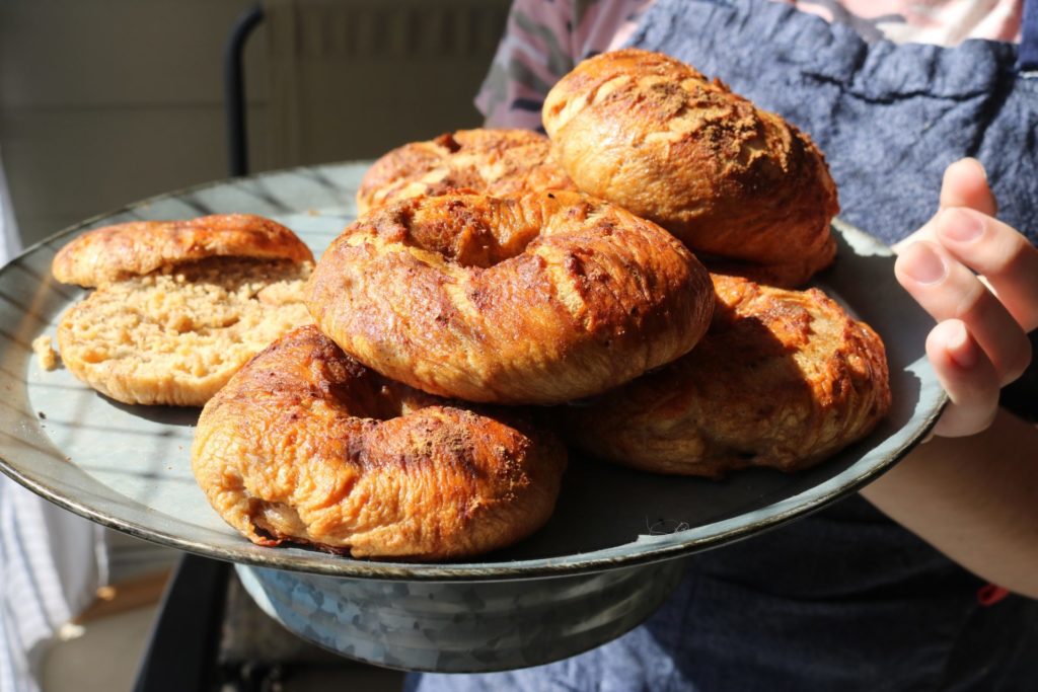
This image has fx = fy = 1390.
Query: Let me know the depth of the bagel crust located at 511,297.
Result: 0.365 meters.
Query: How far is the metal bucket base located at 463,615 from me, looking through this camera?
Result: 0.396 meters.
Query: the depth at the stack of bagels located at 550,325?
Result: 0.361 meters.
